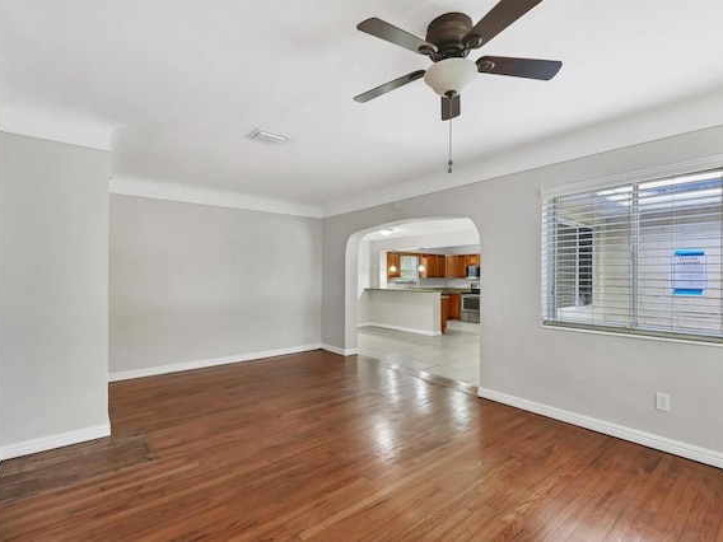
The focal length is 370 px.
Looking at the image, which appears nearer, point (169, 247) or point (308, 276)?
point (169, 247)

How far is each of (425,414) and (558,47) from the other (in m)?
2.99

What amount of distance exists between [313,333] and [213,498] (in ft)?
13.6

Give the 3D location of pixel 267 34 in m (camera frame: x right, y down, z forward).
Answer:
(-0.48, -1.21, 1.89)

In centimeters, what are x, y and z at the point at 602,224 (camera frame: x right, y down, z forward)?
(207, -40, 308)

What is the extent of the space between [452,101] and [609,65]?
0.97 meters

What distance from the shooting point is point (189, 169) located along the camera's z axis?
4.24 metres

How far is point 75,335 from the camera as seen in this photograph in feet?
9.61

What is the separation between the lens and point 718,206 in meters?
2.49

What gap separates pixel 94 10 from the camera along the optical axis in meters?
1.73

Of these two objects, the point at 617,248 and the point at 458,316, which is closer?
the point at 617,248

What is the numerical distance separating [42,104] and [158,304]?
2.74 m

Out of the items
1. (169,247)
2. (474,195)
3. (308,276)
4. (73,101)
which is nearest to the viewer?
(73,101)

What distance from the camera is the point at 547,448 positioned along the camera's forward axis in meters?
2.74

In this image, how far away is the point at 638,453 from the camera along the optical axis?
104 inches

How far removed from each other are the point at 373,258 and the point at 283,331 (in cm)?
461

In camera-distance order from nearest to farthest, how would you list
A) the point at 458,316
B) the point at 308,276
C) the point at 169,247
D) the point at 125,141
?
the point at 125,141 < the point at 169,247 < the point at 308,276 < the point at 458,316

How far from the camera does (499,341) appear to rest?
12.4ft

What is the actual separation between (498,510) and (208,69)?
3053mm

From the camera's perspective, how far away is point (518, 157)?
3545 millimetres

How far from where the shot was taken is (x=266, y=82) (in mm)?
2347

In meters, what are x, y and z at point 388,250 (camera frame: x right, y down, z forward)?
(0.75, -0.56, 9.85)

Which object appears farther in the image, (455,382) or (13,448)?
(455,382)
